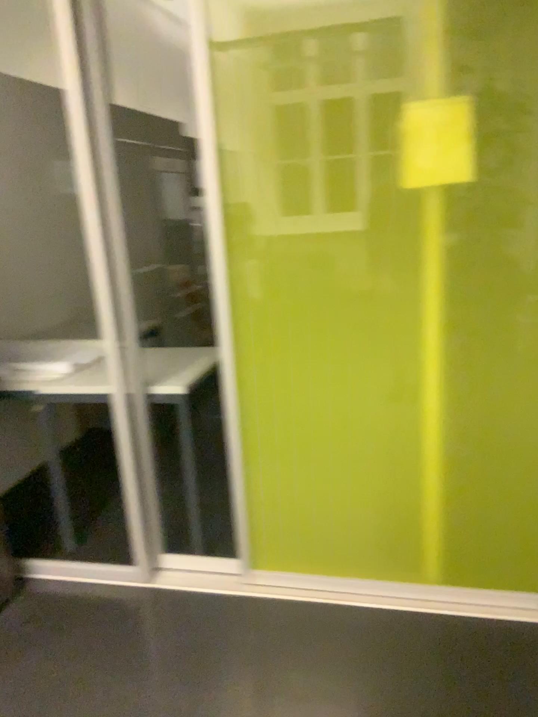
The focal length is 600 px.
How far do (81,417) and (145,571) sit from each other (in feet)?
4.56

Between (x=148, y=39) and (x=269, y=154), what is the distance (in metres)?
0.51

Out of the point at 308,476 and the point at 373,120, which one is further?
the point at 308,476

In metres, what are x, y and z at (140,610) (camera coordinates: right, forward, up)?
(-0.44, 2.09, -0.91)

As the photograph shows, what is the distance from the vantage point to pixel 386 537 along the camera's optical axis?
206 cm

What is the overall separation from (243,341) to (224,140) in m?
0.63

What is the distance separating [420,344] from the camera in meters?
1.86

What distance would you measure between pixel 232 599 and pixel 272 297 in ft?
3.51

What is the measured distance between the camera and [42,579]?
2.28m

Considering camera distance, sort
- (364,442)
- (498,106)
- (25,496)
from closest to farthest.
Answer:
(498,106)
(364,442)
(25,496)

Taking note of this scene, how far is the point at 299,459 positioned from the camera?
2055mm

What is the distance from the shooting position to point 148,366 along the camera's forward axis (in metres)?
2.20

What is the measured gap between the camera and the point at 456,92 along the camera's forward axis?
166cm

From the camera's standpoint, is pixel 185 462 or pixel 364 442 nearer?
pixel 364 442

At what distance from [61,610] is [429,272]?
171cm

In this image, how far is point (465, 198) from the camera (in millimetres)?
1729

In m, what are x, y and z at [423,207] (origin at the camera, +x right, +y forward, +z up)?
(0.46, 1.76, 0.42)

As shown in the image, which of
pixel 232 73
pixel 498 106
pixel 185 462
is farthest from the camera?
pixel 185 462

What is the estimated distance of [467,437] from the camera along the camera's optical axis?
190 centimetres

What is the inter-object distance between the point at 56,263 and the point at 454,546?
2.42 metres

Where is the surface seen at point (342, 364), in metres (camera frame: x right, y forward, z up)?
(0.24, 1.94, -0.04)

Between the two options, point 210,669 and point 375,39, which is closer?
point 375,39

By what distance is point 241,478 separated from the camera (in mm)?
2098
